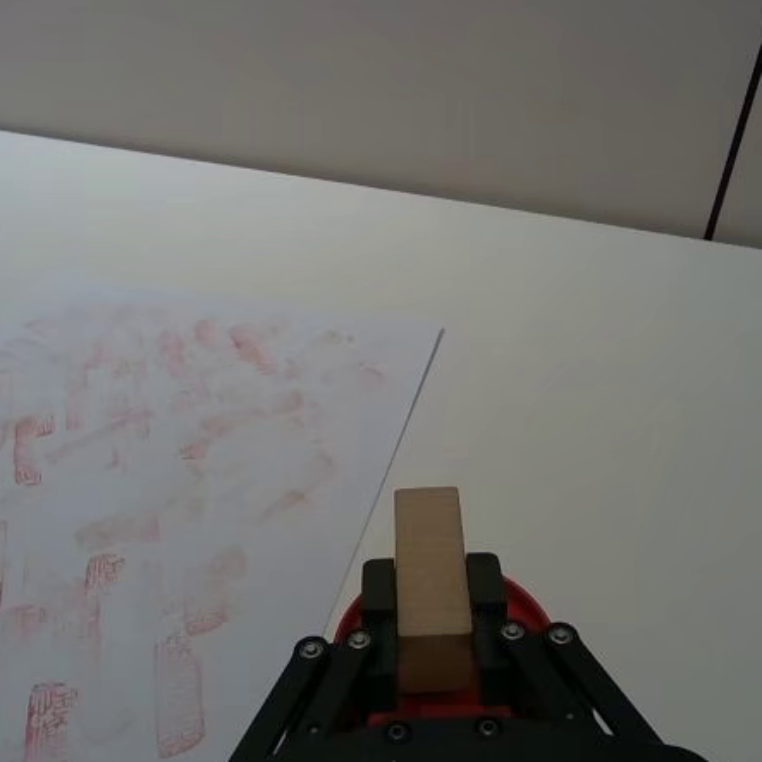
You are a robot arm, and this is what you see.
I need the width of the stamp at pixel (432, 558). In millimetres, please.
17
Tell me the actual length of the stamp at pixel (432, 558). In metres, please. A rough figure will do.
0.05
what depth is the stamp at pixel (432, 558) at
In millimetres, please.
163
